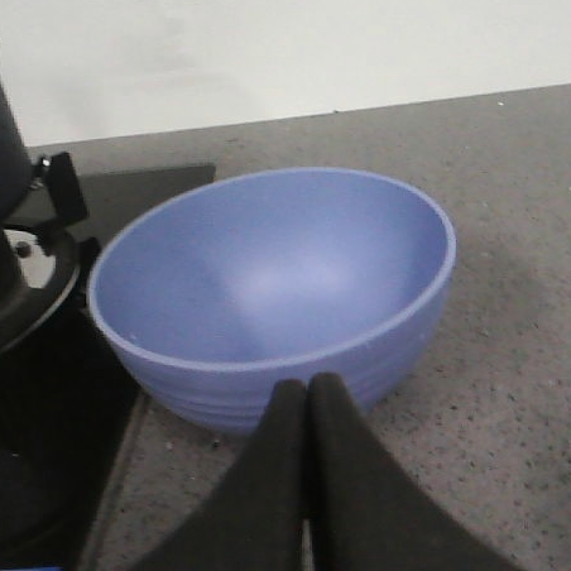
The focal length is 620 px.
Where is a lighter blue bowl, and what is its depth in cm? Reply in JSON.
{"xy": [259, 279], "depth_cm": 32.6}
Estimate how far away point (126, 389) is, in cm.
29.7
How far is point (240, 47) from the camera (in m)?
0.569
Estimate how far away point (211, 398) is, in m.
0.193
